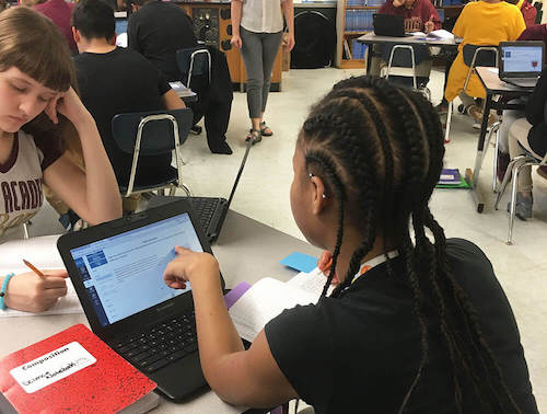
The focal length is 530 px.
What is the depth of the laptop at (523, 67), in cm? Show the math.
Opposite edges: (497, 63), (543, 63)
Real size: about 28.6 cm
Size in the image = 543 - 497 = 46 px
Depth = focal length * real size / size in the image = 530 * 28.6 / 46 = 329.5 cm
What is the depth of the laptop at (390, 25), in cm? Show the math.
Opposite edges: (372, 25), (404, 25)
Real size: about 28.6 cm
Size in the image = 404 - 372 = 32 px
Depth = focal length * real size / size in the image = 530 * 28.6 / 32 = 473.7 cm
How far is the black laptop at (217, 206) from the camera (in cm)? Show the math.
Opposite edges: (253, 136), (212, 243)
Real size: about 30.7 cm
Size in the image = sqrt((253 - 212)^2 + (243 - 136)^2) = 115 px
Depth = focal length * real size / size in the image = 530 * 30.7 / 115 = 141.5 cm
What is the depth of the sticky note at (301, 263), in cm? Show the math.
Opposite edges: (284, 258), (316, 267)
Real size: about 7.9 cm
Size in the image = sqrt((316 - 284)^2 + (267 - 258)^2) = 33 px
Depth = focal length * real size / size in the image = 530 * 7.9 / 33 = 126.9 cm
